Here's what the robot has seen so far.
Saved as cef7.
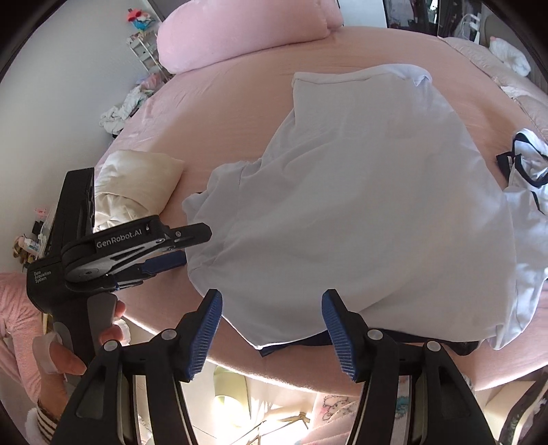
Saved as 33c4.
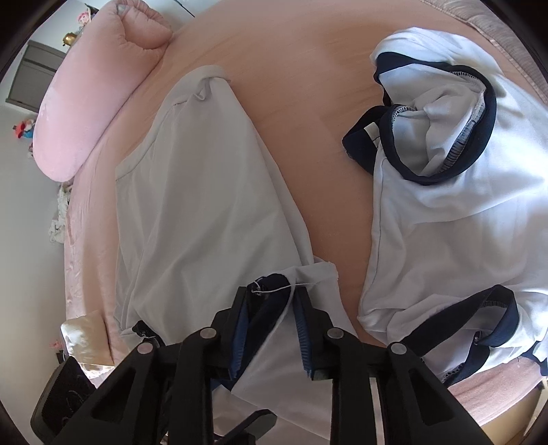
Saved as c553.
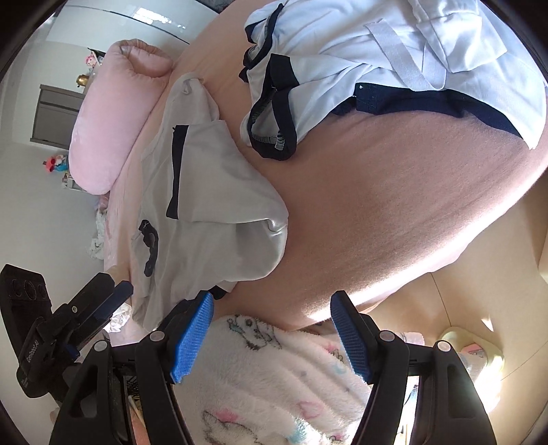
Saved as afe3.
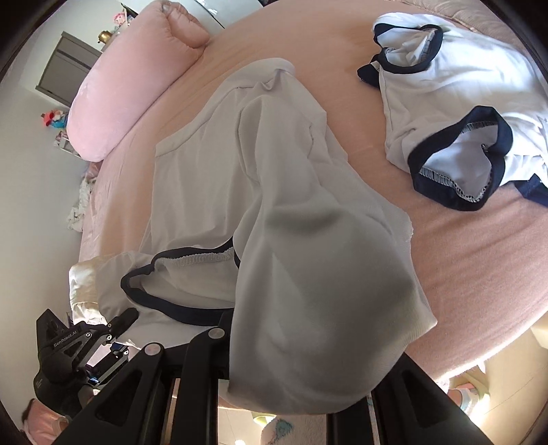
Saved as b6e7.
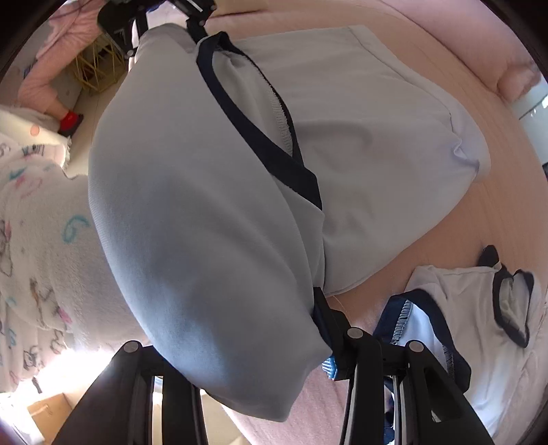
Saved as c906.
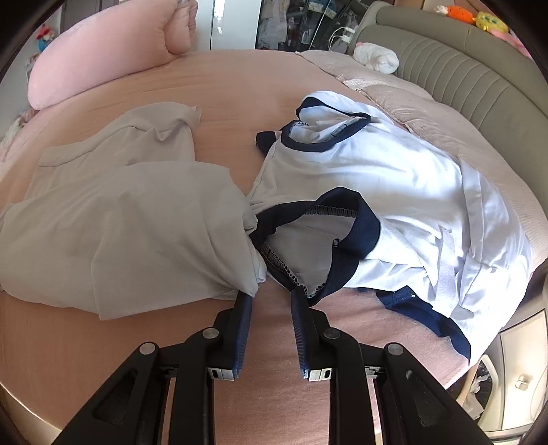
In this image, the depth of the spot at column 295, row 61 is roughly 26.3 in.
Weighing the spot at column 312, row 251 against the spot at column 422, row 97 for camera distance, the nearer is the spot at column 312, row 251.
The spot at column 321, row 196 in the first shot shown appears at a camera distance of 7.5 in.
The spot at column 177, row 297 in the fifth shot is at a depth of 2.2 in.
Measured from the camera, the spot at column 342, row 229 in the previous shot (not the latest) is 4.8 in away.
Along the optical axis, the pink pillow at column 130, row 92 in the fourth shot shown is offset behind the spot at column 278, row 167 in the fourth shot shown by 16.6 in.
